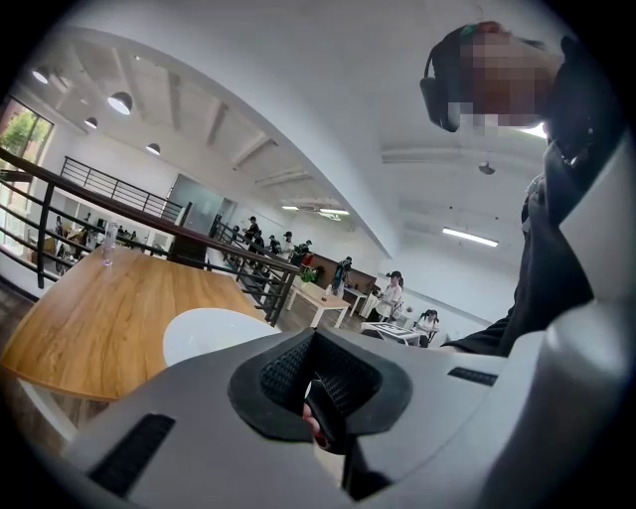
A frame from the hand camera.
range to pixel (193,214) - 508.8 centimetres
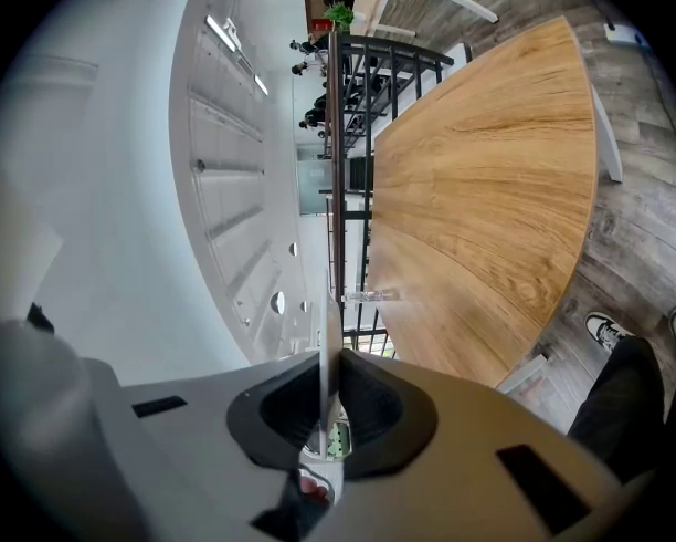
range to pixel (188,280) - 116.4 centimetres
